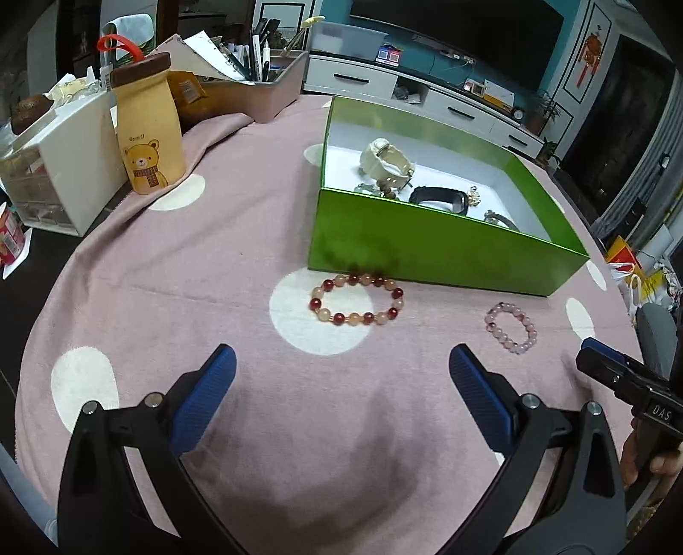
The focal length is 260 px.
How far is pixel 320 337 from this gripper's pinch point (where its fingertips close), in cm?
3.7

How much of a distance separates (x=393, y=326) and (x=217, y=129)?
30.6cm

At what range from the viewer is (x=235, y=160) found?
263mm

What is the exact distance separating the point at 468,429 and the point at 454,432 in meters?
0.012

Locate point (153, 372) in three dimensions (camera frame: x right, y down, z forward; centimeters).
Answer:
(-11.7, 6.4, 12.3)

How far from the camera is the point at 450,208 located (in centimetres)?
28.4

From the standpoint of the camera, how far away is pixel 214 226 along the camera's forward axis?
201 millimetres

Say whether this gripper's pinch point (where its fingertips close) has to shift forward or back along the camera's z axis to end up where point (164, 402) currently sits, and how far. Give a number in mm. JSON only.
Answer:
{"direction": "back", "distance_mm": 71}

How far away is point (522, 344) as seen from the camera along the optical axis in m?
0.187

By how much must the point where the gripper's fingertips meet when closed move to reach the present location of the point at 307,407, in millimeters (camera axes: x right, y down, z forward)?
(-19, 44, 6)

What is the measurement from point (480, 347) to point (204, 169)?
1.048 ft

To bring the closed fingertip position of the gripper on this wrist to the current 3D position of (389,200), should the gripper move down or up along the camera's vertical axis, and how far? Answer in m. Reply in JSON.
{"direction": "up", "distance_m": 0.075}

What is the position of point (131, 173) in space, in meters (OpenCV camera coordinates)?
(-0.211, -0.098, 0.187)

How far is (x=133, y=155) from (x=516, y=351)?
39.2 centimetres

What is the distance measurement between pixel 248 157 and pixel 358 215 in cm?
19.3

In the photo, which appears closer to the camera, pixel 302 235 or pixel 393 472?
pixel 393 472

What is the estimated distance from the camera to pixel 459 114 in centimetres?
154.6

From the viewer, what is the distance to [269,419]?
0.127 metres

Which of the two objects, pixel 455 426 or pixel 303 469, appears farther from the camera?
pixel 455 426

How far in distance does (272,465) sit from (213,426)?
4.0 cm

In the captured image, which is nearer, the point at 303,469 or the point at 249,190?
the point at 303,469

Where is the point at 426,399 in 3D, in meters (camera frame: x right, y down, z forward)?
(0.056, 0.085, 0.151)

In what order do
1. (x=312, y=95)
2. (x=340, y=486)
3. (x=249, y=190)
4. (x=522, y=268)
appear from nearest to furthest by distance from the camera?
1. (x=340, y=486)
2. (x=522, y=268)
3. (x=249, y=190)
4. (x=312, y=95)

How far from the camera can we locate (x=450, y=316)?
0.195m

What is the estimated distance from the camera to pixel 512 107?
5.209ft

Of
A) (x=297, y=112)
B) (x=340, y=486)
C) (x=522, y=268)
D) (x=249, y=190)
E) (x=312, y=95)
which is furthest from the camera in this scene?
(x=312, y=95)

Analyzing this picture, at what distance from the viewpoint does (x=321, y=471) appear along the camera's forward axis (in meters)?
0.113
